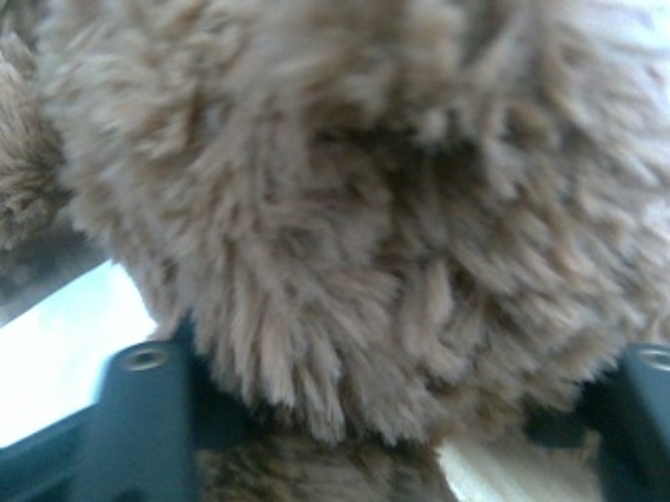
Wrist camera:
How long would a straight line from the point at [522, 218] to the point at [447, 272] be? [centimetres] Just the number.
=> 1.3
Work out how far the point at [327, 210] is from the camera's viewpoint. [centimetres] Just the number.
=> 6.5
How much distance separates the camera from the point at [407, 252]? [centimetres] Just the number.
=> 6.6
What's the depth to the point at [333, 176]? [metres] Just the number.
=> 0.064
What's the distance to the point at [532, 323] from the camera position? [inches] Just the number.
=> 2.5
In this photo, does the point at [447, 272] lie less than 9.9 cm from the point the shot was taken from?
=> Yes.
